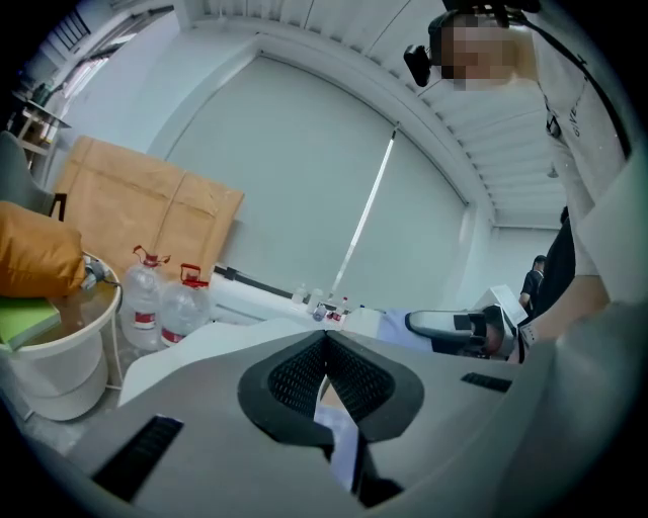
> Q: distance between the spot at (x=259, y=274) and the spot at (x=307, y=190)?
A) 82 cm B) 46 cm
A)
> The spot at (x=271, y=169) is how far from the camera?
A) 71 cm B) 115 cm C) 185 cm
B)
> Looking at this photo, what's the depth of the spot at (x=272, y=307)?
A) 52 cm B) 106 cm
B)
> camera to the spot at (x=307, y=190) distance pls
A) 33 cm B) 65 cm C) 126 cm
C)
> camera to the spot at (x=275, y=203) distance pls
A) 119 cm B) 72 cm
A)
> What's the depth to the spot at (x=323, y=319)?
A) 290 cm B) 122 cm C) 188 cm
B)
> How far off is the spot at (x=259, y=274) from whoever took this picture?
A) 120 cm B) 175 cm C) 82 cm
A)
